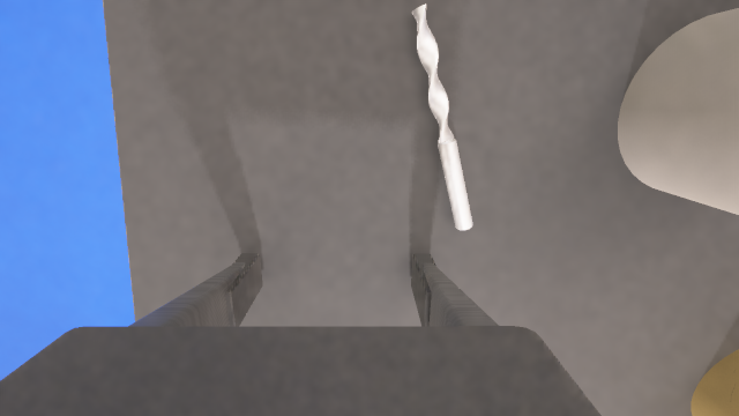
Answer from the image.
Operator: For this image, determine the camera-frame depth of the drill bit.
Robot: 122 millimetres
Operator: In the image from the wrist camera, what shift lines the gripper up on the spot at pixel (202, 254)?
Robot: left: 64 millimetres and up: 6 millimetres
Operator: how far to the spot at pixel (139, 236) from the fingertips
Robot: 93 millimetres
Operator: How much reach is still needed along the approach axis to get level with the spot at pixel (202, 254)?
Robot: 5 millimetres
